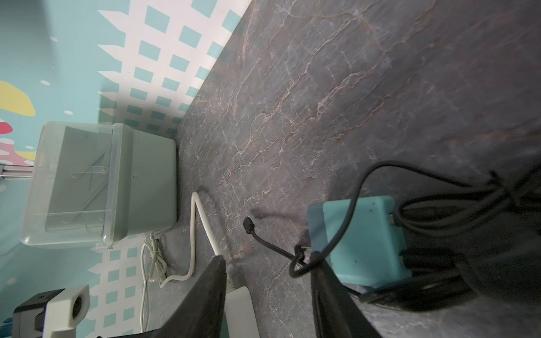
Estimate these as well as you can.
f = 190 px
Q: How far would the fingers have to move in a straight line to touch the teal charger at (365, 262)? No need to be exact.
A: ~5 centimetres
